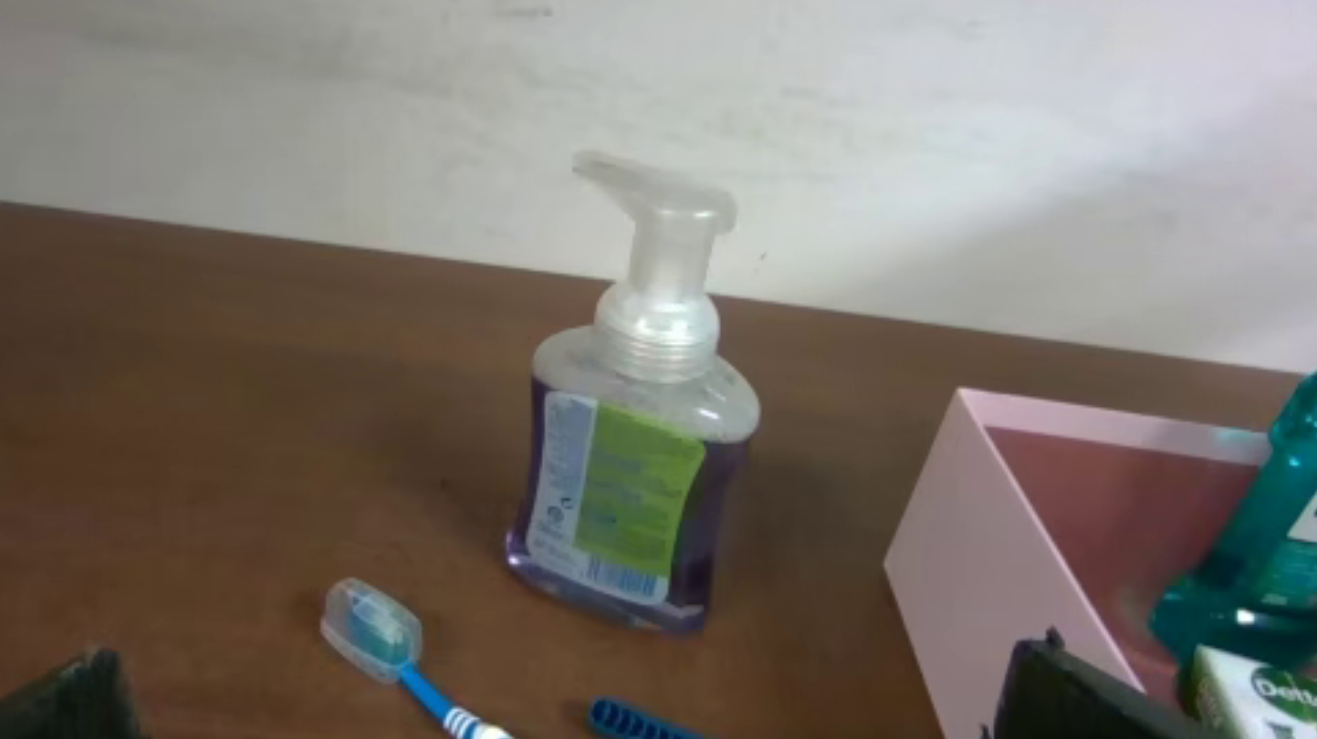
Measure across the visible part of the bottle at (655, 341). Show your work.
Physical size ~ 16.3 cm
Edge pixels: (598, 608), (690, 180)
Apparent size = sqrt((690 - 598)**2 + (608 - 180)**2) = 438 px
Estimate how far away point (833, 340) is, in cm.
59.3
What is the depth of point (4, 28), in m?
0.57
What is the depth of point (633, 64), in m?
0.57
